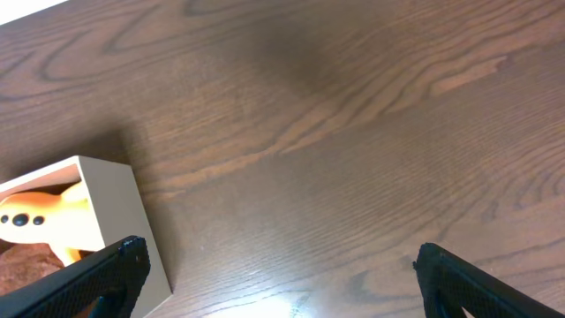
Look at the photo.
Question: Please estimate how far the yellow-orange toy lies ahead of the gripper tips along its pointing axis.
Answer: About 0.186 metres.

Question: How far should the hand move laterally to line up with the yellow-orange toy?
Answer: 0.263 metres left.

